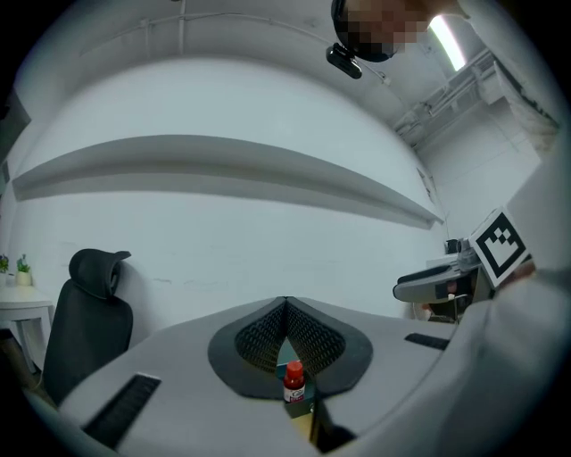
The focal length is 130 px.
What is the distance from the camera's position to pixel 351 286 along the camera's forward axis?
0.618 metres

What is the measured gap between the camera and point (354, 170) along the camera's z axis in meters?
0.611

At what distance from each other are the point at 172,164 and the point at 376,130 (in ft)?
5.618

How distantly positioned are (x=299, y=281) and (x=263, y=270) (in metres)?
0.156

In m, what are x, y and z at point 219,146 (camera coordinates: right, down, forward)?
(-0.253, -0.319, 0.443)

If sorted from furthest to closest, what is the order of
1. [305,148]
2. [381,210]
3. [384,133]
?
1. [384,133]
2. [381,210]
3. [305,148]

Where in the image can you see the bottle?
(294, 386)

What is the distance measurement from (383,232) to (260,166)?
0.901 metres

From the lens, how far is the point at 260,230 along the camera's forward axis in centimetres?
53.5

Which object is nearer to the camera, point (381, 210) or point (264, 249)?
point (264, 249)

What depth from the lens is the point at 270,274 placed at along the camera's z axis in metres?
0.501

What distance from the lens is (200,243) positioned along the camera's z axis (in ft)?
1.453

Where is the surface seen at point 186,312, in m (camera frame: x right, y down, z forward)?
(-0.341, 0.291, 0.360)

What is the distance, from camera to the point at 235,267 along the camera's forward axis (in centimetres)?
46.5

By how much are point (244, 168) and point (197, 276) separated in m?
0.492

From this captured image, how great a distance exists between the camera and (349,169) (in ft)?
1.963

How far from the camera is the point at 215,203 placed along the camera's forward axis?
19.66 inches

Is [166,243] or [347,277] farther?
[347,277]
